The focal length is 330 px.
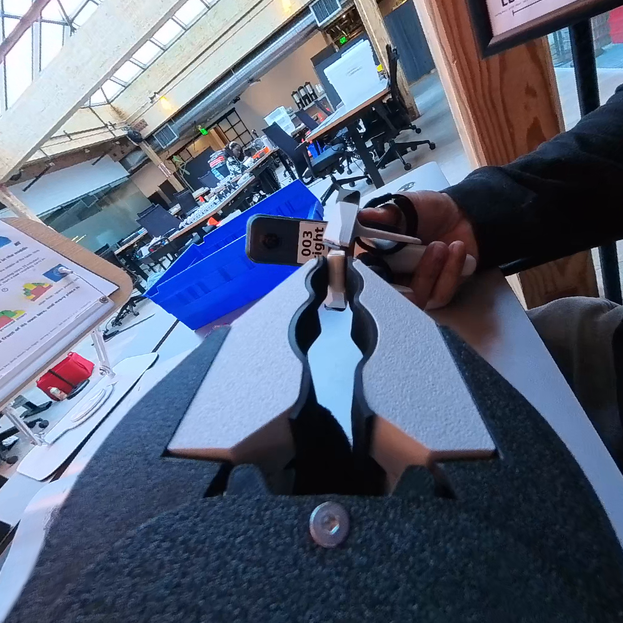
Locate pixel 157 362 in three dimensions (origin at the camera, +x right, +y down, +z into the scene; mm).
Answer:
(-265, 88, 594)

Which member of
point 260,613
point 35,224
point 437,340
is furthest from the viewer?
point 35,224

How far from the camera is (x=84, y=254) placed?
585 millimetres

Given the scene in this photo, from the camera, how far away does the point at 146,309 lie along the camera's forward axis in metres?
4.78

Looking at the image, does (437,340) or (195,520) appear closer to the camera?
(195,520)

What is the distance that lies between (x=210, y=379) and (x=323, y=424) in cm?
18.6

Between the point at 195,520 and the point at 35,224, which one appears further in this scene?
the point at 35,224

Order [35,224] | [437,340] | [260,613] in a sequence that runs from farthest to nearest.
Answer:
[35,224], [437,340], [260,613]

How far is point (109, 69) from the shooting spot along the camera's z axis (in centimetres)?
459.0

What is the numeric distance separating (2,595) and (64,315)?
0.32 m

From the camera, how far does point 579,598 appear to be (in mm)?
42

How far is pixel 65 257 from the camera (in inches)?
22.42

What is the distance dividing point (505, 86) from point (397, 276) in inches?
25.23

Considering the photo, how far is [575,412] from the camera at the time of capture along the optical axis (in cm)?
16.7

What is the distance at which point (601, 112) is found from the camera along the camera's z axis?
0.26 meters

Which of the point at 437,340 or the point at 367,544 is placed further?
the point at 437,340

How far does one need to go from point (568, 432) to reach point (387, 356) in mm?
147

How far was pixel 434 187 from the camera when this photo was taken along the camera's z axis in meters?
0.50

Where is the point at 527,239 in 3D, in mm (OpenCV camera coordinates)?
(192, -64, 272)

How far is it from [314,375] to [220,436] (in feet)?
0.83

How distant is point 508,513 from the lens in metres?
0.05

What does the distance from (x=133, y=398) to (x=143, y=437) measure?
51.8 cm

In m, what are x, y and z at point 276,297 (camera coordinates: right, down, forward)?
(-0.011, -0.005, 0.110)
